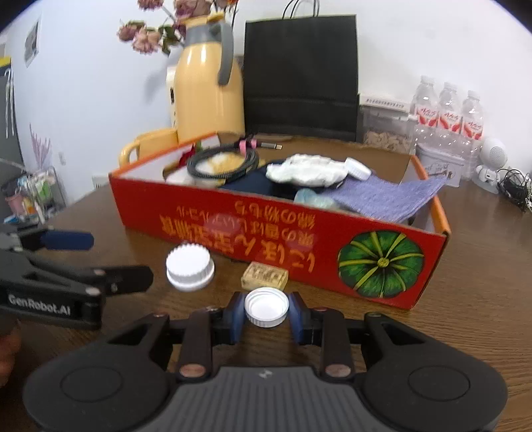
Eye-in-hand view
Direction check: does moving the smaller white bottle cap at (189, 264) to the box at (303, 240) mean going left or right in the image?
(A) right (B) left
A

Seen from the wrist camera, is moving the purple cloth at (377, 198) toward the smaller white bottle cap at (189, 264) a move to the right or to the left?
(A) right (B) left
B

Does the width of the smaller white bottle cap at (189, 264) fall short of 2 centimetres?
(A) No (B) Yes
A

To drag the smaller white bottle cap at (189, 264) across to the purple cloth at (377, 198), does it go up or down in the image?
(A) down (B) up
B

